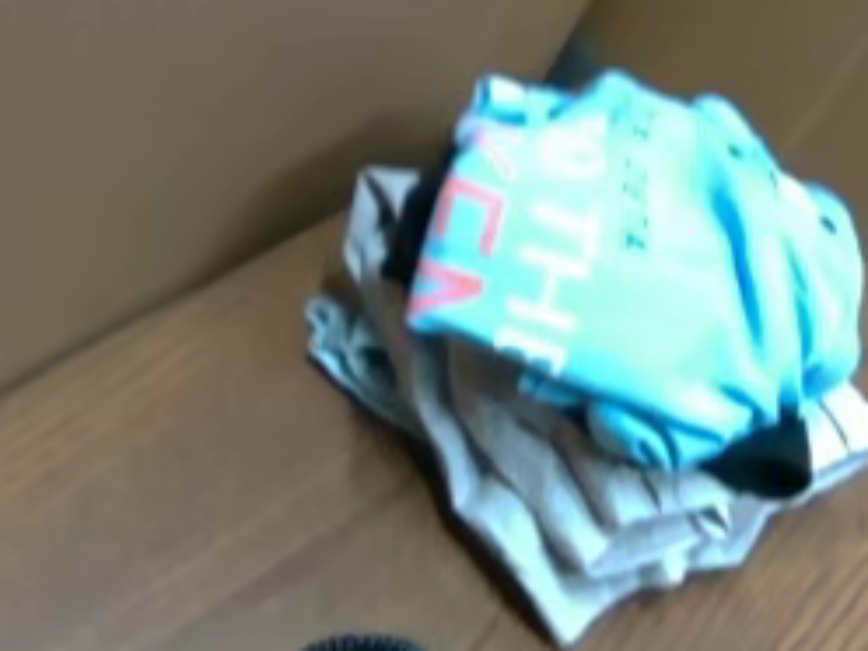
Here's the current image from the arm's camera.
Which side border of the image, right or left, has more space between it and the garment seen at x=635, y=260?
left
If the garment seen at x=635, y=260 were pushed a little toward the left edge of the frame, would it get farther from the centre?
no
